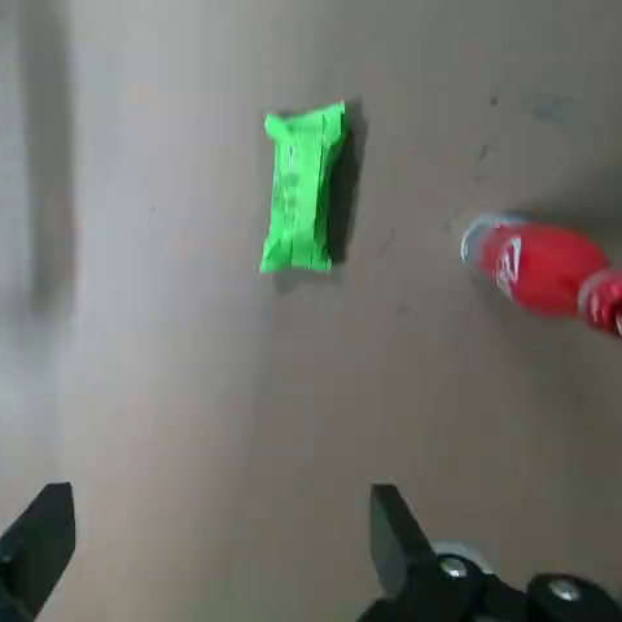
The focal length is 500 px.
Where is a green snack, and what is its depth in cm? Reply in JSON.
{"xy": [307, 139], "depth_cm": 35.7}
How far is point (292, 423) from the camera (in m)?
0.458
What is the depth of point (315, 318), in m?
0.428
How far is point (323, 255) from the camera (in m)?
0.388
